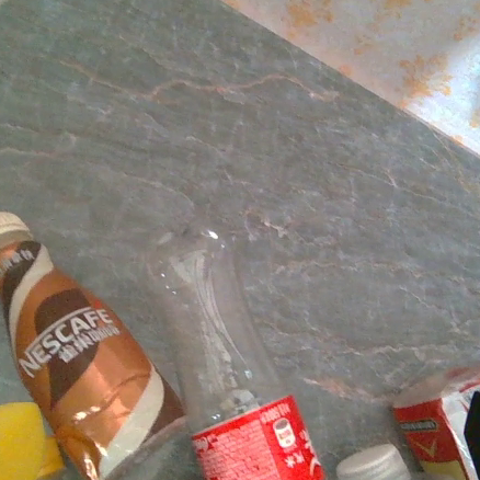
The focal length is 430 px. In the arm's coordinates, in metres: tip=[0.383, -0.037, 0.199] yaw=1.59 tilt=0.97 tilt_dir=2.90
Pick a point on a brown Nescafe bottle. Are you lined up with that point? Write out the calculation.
Brown Nescafe bottle: pixel (111, 409)
Where the gripper would land if lowered vertically: (163, 445)
Offset right in the picture ≈ -0.025 m
Offset up in the picture ≈ 0.014 m
Picture right, in the arm's axes = (cos(yaw), sin(yaw)) = (cos(1.59), sin(1.59)) = (-0.019, 1.000)
Picture up, in the arm's axes = (-sin(yaw), cos(yaw)) = (-1.000, -0.019)
Move = offset right × picture right + offset up × picture up = -0.025 × (-0.019, 1.000) + 0.014 × (-1.000, -0.019) = (-0.014, -0.025) m
Goal = tip + move = (0.383, -0.037) + (-0.014, -0.025) = (0.369, -0.062) m
Distance to move = √((-0.014)² + (-0.025)²) = 0.029 m
Lined up (within 0.02 m)? 0.029 ≥ 0.02, so no
